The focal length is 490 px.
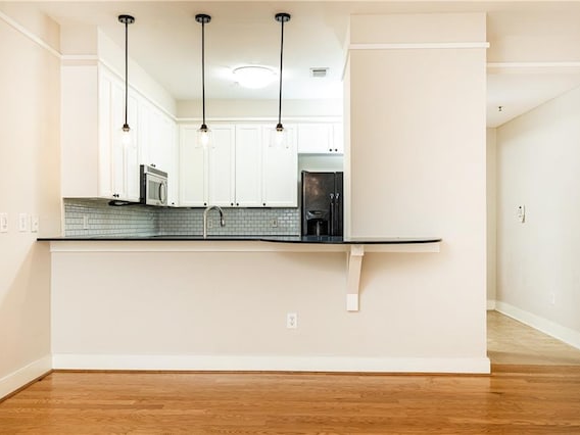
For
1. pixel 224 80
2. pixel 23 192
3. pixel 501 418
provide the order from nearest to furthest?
pixel 501 418 < pixel 23 192 < pixel 224 80

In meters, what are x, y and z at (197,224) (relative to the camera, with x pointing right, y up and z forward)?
(-1.18, -0.09, 6.31)

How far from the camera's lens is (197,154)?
19.7 ft

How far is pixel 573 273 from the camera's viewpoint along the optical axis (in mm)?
4515

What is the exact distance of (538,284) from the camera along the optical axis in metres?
5.23

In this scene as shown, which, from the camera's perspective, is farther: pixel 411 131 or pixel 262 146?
pixel 262 146

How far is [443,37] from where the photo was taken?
3515 mm

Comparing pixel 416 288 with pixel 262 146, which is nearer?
pixel 416 288

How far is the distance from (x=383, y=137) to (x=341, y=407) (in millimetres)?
1855

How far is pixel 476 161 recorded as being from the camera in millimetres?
3499

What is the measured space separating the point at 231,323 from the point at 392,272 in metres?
1.22

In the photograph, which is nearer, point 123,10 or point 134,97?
point 123,10

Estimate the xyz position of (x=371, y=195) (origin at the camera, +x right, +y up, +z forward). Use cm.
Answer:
(58, 16, 353)

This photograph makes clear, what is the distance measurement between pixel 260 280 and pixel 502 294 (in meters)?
3.94

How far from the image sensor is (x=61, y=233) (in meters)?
3.77

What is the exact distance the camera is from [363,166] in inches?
139

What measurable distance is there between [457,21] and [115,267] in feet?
9.95

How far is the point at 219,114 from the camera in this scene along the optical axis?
5.99m

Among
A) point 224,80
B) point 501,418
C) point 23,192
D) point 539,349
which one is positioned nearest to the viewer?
point 501,418

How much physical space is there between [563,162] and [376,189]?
2350 mm

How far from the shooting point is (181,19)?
364cm

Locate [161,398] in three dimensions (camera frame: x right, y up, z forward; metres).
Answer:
(-0.79, -1.12, 3.03)

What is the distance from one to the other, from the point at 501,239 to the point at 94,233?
15.7 ft
